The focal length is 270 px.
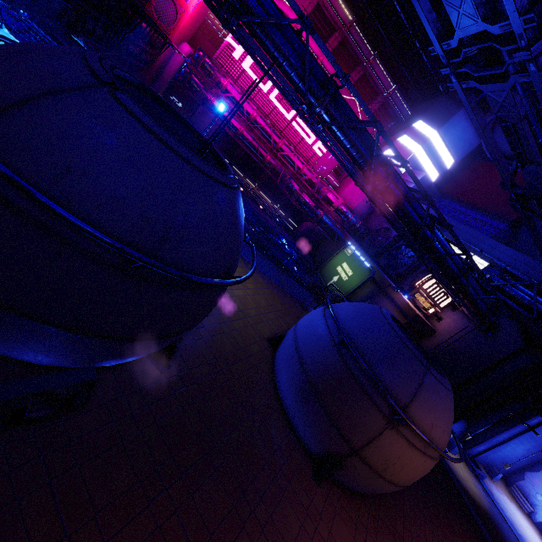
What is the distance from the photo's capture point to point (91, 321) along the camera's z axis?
4859mm

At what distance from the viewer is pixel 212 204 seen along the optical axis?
578 centimetres

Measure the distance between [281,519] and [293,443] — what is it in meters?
2.48

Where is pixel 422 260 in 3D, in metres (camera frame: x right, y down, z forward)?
(10.76, -0.75, 19.30)

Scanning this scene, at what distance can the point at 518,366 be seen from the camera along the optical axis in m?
18.7

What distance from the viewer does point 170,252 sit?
511 cm

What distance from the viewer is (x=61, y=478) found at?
4.75 meters

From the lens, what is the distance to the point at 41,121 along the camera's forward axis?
13.4 ft

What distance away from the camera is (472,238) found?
26875 mm

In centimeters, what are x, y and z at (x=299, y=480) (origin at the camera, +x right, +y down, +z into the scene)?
(91, 670, 866)

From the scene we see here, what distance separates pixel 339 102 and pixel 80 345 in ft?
45.4

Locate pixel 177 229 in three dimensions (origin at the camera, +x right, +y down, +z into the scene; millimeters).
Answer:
(-1768, -776, 5121)

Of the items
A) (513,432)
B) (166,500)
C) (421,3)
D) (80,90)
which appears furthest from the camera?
(513,432)

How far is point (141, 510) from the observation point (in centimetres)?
525

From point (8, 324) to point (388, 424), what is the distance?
10.1 metres

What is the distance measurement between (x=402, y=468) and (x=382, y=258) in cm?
2656

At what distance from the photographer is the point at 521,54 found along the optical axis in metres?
5.01

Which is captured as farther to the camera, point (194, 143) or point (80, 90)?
point (194, 143)

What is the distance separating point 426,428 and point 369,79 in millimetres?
44611

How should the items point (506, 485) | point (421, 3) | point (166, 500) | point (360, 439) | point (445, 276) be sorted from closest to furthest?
point (166, 500) < point (421, 3) < point (360, 439) < point (445, 276) < point (506, 485)

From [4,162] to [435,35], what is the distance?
29.7ft

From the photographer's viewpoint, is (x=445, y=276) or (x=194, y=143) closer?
(x=194, y=143)

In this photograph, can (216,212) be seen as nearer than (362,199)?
Yes
